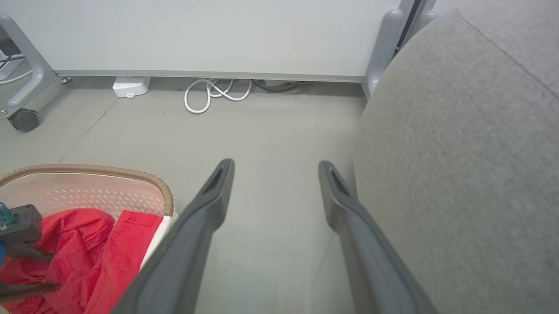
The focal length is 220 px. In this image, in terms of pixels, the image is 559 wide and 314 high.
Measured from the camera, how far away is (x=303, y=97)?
638 millimetres

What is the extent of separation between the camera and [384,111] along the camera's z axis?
0.802 feet

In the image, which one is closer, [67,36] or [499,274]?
[499,274]

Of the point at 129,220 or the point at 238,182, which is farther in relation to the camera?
the point at 238,182

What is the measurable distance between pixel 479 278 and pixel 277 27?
533 millimetres

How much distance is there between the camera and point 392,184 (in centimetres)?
20.5

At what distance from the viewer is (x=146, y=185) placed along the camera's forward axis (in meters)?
0.291

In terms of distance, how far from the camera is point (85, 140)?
54.0 centimetres

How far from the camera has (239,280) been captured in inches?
13.67

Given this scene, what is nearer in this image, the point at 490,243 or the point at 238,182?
the point at 490,243

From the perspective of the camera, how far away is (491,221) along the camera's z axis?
0.106 m

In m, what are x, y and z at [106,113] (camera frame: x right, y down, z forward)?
(-0.494, -0.120, 0.604)

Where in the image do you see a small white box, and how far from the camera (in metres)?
(131, 85), 0.637 metres

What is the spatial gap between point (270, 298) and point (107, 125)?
0.598 m

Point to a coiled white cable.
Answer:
(216,92)

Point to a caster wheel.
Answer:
(24, 120)

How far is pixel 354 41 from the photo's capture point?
0.498 m

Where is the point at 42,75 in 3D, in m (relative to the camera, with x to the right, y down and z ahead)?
(-0.695, -0.235, 0.591)

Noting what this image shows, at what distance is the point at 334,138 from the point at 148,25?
52.9 centimetres

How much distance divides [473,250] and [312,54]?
517 millimetres
